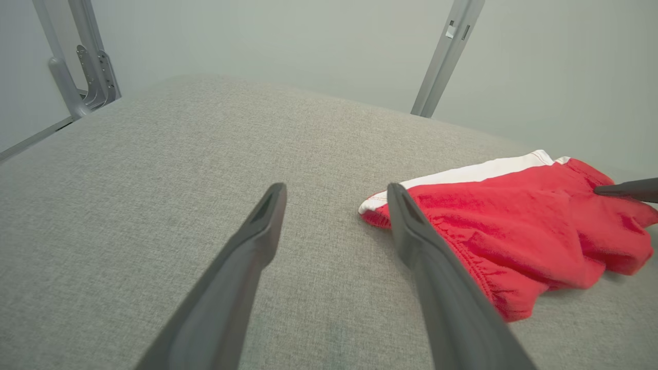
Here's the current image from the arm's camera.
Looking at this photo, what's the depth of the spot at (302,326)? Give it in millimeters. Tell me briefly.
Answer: About 157 millimetres.
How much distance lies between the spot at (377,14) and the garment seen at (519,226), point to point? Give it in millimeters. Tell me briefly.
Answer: approx 605 millimetres
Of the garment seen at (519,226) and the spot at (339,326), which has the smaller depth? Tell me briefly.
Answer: Pretty sure it's the spot at (339,326).
